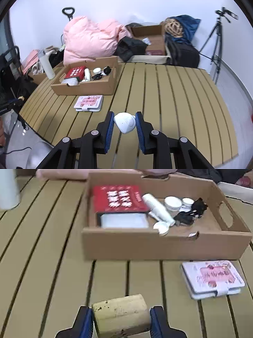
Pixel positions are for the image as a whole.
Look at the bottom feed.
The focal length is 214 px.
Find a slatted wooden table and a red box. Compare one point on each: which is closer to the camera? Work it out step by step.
Slatted wooden table: pixel (18, 259), depth ≈ 35.7 cm
Red box: pixel (118, 199), depth ≈ 44.4 cm
Depths: 35.7 < 44.4
Closer to the camera: slatted wooden table
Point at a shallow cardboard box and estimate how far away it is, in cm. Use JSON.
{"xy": [167, 241], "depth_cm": 34.3}
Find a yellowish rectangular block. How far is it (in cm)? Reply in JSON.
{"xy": [121, 317], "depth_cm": 11.7}
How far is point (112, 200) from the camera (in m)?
0.436
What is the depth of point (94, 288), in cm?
33.2
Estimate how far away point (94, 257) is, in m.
0.361
